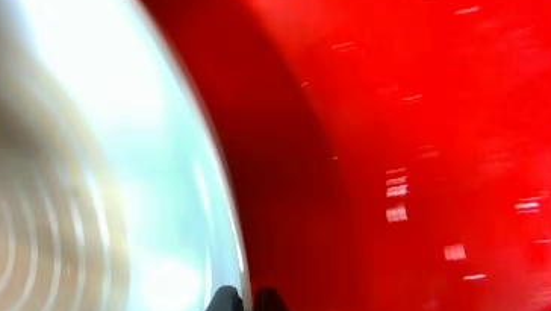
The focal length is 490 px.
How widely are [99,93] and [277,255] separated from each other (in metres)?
0.05

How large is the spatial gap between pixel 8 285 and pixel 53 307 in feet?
0.04

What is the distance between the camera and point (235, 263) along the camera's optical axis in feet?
0.34

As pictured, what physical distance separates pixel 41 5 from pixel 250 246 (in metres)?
0.07

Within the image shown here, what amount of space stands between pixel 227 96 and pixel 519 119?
54 mm

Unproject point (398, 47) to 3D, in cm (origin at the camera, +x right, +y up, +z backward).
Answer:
(2.2, 2.0, -8.9)

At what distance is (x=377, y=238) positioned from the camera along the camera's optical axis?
0.10m

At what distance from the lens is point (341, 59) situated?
3.63 inches

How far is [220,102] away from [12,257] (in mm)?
66

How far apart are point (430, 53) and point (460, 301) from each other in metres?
0.05

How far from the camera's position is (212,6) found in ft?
0.31

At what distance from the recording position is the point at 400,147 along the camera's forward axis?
93mm

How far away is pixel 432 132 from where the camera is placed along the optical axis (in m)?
0.09

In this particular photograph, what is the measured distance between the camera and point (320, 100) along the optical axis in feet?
0.31

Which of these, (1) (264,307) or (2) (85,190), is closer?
(1) (264,307)

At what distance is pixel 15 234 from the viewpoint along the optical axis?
116 mm

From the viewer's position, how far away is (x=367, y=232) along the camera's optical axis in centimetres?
9.9

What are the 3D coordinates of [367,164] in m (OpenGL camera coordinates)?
(0.017, -0.002, -0.096)

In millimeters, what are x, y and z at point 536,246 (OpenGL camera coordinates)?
(47, -16, -91)

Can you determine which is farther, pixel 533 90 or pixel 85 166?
pixel 85 166
